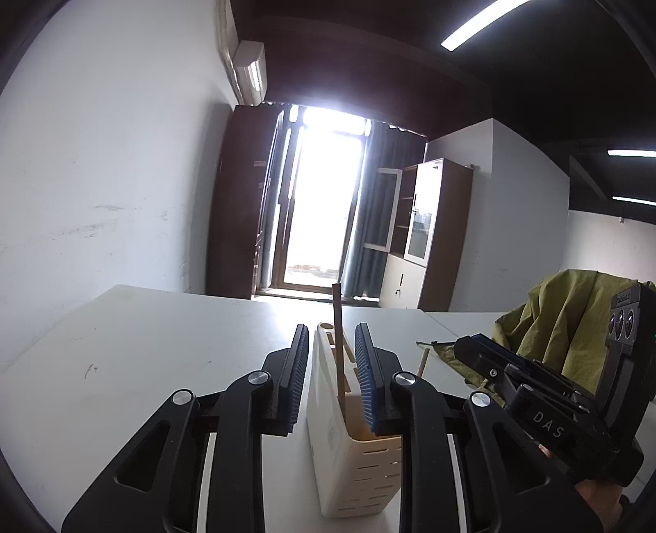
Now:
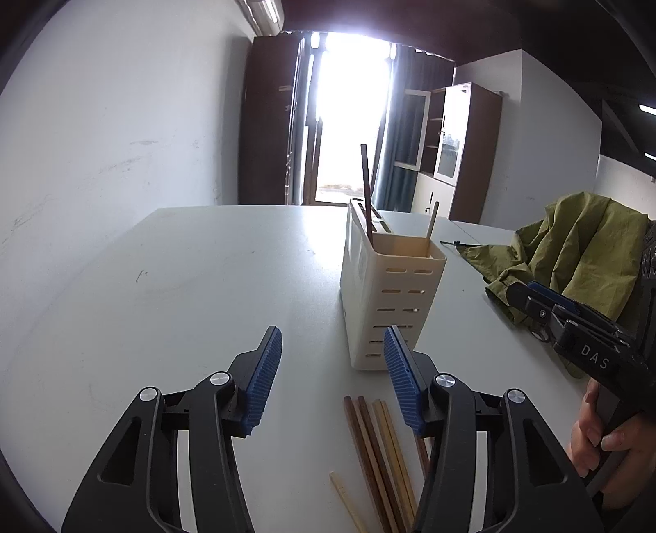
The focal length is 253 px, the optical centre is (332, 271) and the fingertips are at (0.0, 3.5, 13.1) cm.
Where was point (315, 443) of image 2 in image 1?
out of view
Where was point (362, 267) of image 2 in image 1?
[332, 438]
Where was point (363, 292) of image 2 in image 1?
[331, 462]
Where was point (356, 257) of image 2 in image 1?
[322, 413]
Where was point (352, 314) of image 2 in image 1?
[322, 469]
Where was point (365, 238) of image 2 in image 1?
[336, 405]
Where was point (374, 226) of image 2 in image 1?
[346, 381]
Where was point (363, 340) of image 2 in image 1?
[335, 498]
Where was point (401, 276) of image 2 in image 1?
[376, 454]
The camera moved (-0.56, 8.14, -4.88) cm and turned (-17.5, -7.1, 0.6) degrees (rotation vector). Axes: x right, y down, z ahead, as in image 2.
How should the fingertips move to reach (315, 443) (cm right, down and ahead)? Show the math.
Same point in image 1: out of view, so can't triangulate
Depth by eye ≈ 20.9 cm
Right of the camera ≈ -1.8 cm
Down from the camera ≈ 17.1 cm
Offset = (right, down, depth) - fingertips = (-1.8, 17.1, 20.9) - (0.0, 3.5, 13.1) = (-1.8, 13.6, 7.8) cm
Between the fingers? no
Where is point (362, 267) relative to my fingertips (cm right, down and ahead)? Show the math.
Same point in image 1: (332, 438)
Lens distortion: too large to triangulate
Depth by eye ≈ 26.3 cm
Right of the camera = (x - centre x) × depth / focal length = (362 - 332) × 26.3 / 253 = 3.1 cm
Down from the camera = (y - centre y) × depth / focal length = (267 - 271) × 26.3 / 253 = -0.4 cm
Offset = (right, down, depth) - fingertips = (3.1, -0.4, 26.3) - (0.0, 3.5, 13.1) = (3.1, -3.9, 13.2) cm
Between the fingers? no
